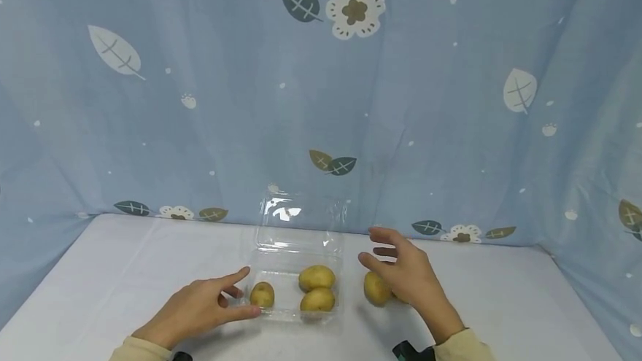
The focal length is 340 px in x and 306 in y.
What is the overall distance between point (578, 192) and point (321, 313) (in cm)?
55.8

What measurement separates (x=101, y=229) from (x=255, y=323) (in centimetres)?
38.9

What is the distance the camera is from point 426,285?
0.43m

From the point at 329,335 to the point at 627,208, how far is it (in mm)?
559

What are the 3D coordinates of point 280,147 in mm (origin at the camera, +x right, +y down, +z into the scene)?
(-73, -65, 611)

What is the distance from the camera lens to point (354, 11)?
1.544 ft

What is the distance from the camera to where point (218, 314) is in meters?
0.46

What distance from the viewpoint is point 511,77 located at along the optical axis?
526 millimetres

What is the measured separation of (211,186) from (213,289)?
24.4 cm

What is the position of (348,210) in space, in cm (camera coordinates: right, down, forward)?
(5.6, 7.0, 70.2)

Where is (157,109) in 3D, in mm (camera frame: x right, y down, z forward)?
(-266, -128, 551)

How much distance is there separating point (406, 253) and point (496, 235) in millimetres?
396

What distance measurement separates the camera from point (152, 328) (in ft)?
1.37

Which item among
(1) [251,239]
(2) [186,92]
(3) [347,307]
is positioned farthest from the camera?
(1) [251,239]

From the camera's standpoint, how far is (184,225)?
0.70 metres

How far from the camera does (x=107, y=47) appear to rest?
0.49 m

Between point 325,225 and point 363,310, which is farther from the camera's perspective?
point 325,225

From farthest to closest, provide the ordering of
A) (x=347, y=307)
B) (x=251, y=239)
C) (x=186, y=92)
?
(x=251, y=239) → (x=347, y=307) → (x=186, y=92)

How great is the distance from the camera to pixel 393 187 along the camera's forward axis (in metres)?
0.67

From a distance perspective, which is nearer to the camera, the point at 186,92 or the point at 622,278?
the point at 186,92

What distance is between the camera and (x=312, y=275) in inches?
23.57

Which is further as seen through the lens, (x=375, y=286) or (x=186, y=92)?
(x=375, y=286)

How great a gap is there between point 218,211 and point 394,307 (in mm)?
403
